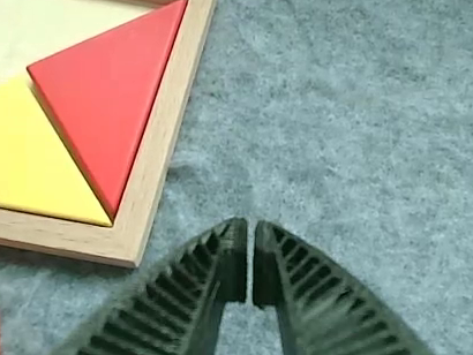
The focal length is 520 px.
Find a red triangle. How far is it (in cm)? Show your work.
Pixel: (98, 85)
Endpoints: (28, 66), (150, 108)
Size in the image = √((150 - 28)² + (108 - 66)²) = 129 px
Physical size ≈ 4.8 cm
Depth = focal length × physical size / size in the image = 520 × 4.8 / 129 = 19.3 cm
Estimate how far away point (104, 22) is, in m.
0.214
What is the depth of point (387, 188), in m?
0.191
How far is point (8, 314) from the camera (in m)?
0.159
